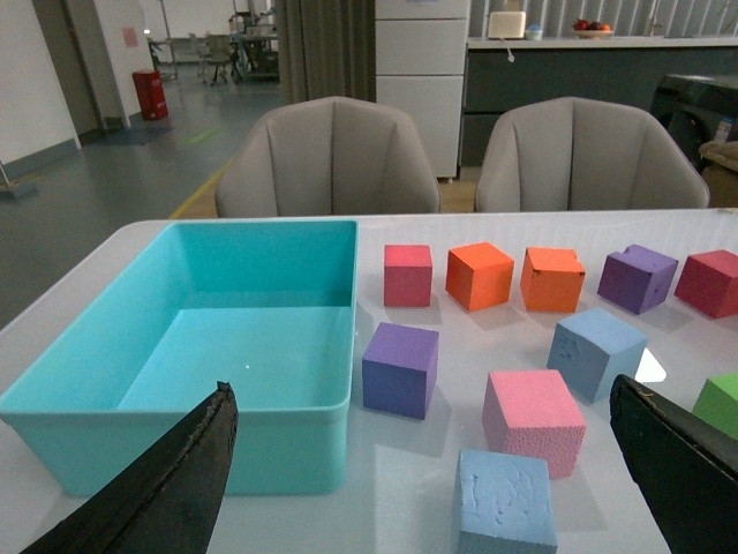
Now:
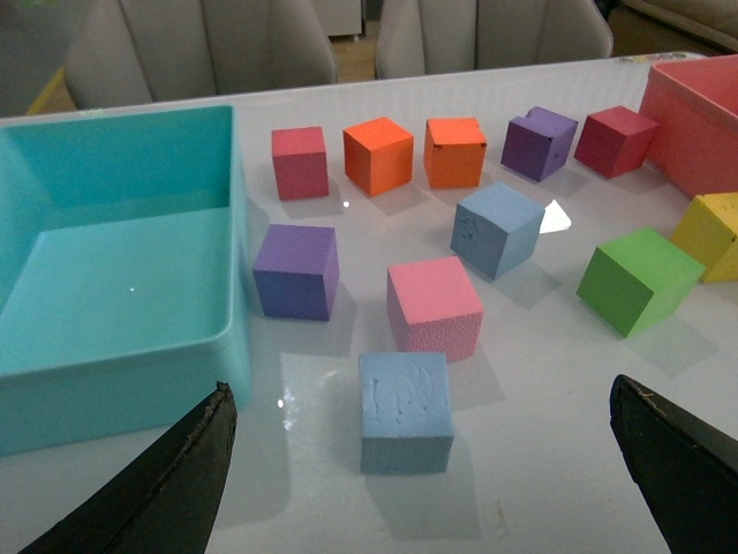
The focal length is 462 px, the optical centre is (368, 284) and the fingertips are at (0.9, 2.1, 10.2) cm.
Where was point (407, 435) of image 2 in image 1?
[507, 537]
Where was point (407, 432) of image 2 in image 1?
[507, 533]
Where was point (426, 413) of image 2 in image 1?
[527, 518]
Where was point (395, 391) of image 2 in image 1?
[495, 490]
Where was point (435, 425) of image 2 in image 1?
[537, 531]
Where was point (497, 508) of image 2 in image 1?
out of view
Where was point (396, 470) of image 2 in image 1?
out of view
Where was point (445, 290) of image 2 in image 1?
[547, 400]
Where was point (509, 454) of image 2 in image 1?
out of view
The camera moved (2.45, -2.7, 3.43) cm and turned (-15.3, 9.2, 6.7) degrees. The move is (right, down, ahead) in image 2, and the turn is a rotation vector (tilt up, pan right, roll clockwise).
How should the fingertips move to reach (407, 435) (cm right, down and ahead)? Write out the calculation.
In image 1: (507, 537)
Lens distortion: small
Without the rotation = (507, 537) rotated by (15.3, -9.2, -6.7) degrees = (438, 377)
Shift in y = 377 − 435 = -58 px
Pixels from centre = 377 − 284 = 93 px
Depth = (focal length × move down − pixels from centre × move ahead) ÷ shift = (462 × (-2.7) − 93 × 3.43) ÷ (-58) = (-1247.4 − 318.99) ÷ (-58) = -1566.39 ÷ (-58) = 27.0 cm
Right of the camera = (x − centre x) × depth ÷ focal length = (407 − 368) × 27.0 ÷ 462 = 2.3 cm
Down from the camera = (y − centre y) × depth ÷ focal length = (435 − 284) × 27.0 ÷ 462 = 8.8 cm
Offset = (right, down, depth) − fingertips = (2.3, 8.8, 27.0) − (0.9, 2.1, 10.2) = (1.4, 6.7, 16.8) cm
Is that point where the fingertips would close? no
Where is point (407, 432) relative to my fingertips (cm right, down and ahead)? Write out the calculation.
In image 1: (507, 533)
Lens distortion: small
Without the rotation = (507, 533) rotated by (15.3, -9.2, -6.7) degrees = (438, 374)
Shift in y = 374 − 432 = -58 px
Pixels from centre = 374 − 284 = 90 px
Depth = (focal length × move down − pixels from centre × move ahead) ÷ shift = (462 × (-2.7) − 90 × 3.43) ÷ (-58) = (-1247.4 − 308.7) ÷ (-58) = -1556.1 ÷ (-58) = 26.8 cm
Right of the camera = (x − centre x) × depth ÷ focal length = (407 − 368) × 26.8 ÷ 462 = 2.3 cm
Down from the camera = (y − centre y) × depth ÷ focal length = (432 − 284) × 26.8 ÷ 462 = 8.6 cm
Offset = (right, down, depth) − fingertips = (2.3, 8.6, 26.8) − (0.9, 2.1, 10.2) = (1.4, 6.5, 16.6) cm
Is that point where the fingertips would close? no
